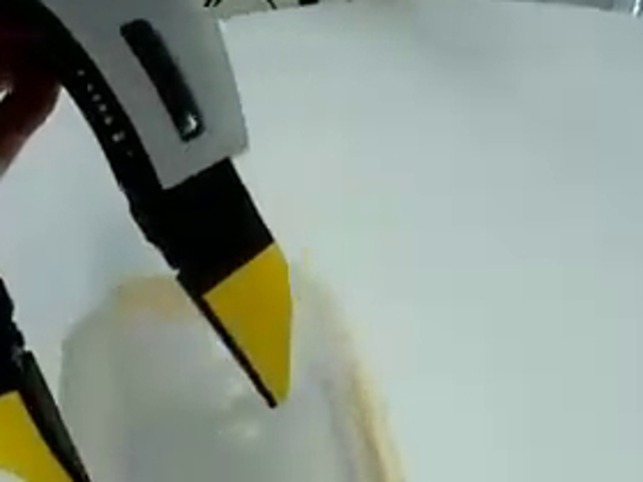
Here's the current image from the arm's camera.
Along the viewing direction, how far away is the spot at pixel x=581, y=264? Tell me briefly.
Looks like 290 millimetres.
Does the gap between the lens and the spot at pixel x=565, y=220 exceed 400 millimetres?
nope
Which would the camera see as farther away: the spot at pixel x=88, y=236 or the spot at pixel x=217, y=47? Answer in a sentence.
That's the spot at pixel x=88, y=236.
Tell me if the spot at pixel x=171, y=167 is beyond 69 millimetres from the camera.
yep
